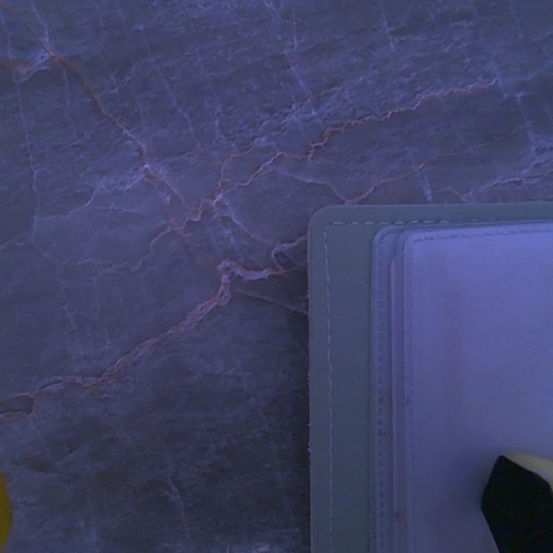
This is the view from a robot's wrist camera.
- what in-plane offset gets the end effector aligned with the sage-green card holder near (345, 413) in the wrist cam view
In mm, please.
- 20 mm to the right; 6 mm up.
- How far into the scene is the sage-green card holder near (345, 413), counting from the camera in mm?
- 103 mm.
